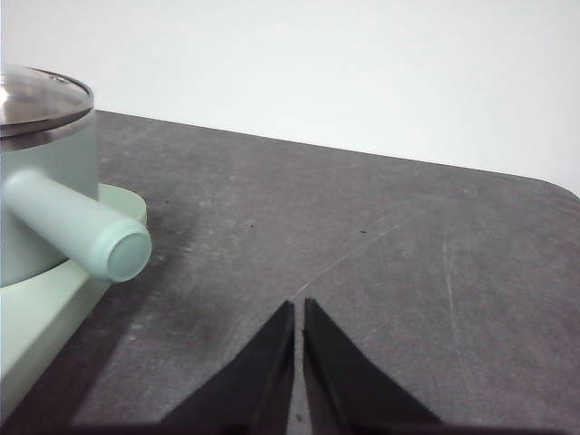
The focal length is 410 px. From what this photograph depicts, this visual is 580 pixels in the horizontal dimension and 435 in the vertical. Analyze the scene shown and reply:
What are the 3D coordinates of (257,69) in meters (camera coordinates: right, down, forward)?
(-0.066, -0.246, 0.686)

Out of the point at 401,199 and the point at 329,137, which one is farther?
the point at 329,137

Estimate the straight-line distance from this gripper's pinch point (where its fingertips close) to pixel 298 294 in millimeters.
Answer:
236

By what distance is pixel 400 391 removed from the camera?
0.247ft

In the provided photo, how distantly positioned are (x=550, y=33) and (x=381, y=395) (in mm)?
712

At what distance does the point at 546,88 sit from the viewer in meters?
0.643

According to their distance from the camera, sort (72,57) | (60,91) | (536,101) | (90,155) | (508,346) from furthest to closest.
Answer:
(72,57)
(536,101)
(508,346)
(60,91)
(90,155)

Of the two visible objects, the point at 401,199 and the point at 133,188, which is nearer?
the point at 133,188

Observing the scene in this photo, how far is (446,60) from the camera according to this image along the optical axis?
645 millimetres

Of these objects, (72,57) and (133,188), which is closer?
(133,188)

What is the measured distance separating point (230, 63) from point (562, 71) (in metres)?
0.522

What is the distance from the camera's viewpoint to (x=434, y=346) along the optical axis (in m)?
0.323

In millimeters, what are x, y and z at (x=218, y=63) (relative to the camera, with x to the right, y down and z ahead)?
(-131, -255, 687)

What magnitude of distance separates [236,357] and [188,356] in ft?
0.697

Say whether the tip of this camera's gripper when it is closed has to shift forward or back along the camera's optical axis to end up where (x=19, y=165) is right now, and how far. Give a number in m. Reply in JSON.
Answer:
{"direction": "forward", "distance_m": 0.090}

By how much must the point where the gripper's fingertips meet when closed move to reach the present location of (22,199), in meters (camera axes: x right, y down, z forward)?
(-0.141, -0.038, 0.086)

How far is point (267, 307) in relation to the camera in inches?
13.21

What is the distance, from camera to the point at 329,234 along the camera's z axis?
0.457m

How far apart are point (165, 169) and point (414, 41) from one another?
0.426 meters

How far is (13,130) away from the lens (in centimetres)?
20.7

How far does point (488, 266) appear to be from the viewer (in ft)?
1.457

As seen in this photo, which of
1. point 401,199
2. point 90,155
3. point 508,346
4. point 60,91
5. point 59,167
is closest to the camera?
point 59,167

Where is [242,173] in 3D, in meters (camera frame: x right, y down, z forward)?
(-0.077, -0.060, 0.575)

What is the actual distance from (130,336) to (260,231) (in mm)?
185

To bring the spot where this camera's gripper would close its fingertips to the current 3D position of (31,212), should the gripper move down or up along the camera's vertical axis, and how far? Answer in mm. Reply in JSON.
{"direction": "up", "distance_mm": 31}

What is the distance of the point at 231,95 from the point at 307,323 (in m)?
0.660

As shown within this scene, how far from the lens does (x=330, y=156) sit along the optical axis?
0.696m
